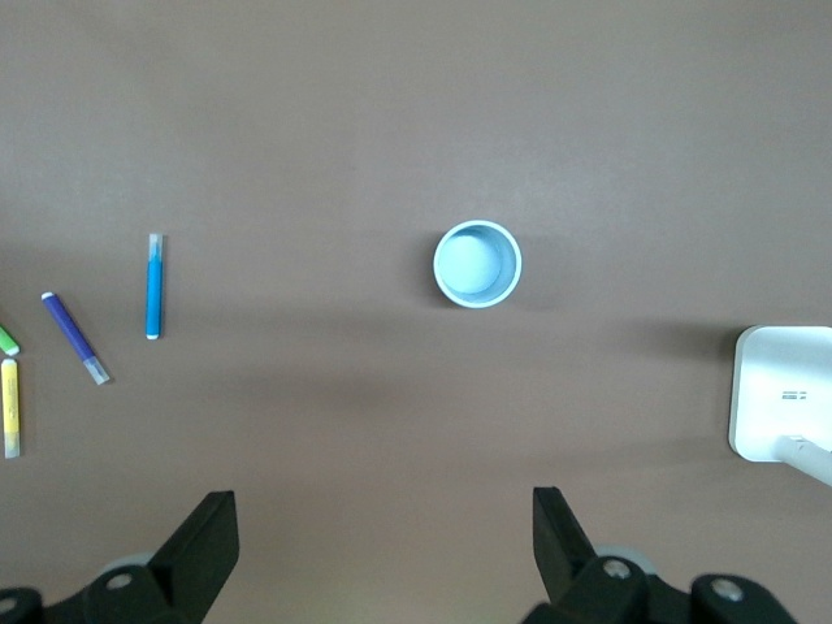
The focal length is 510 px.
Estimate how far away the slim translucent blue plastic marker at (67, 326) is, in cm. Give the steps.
Real size ≈ 13.2 cm
Edges: (46, 293), (104, 383)
Size in pixels = √((104 − 46)² + (383 − 293)²) = 107 px
Depth = focal length × real size / size in pixels = 510 × 13.2 / 107 = 62.9 cm
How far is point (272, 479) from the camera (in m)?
0.658
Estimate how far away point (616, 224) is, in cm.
59.7
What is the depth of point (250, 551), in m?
0.673
